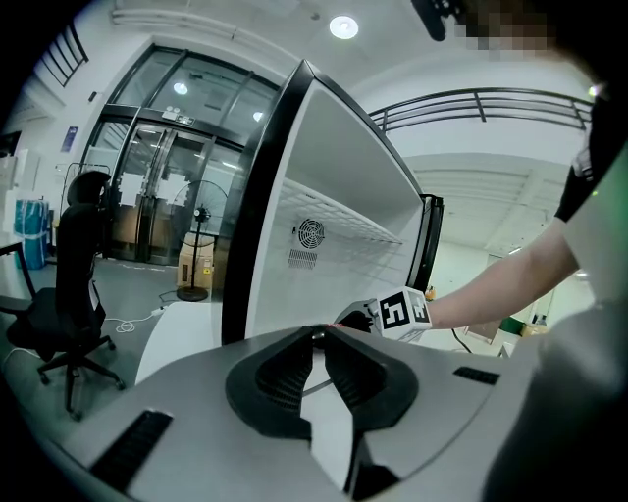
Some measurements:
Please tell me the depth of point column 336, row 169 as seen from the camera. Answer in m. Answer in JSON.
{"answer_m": 0.274}
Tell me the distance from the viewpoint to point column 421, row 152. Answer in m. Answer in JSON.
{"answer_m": 1.374}
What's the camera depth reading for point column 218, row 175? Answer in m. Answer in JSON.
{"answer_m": 2.353}
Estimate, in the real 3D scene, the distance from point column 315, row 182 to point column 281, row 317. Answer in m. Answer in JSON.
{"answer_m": 0.372}
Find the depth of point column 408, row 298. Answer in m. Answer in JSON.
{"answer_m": 0.211}
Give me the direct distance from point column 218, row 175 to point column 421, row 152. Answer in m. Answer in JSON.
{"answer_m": 3.306}
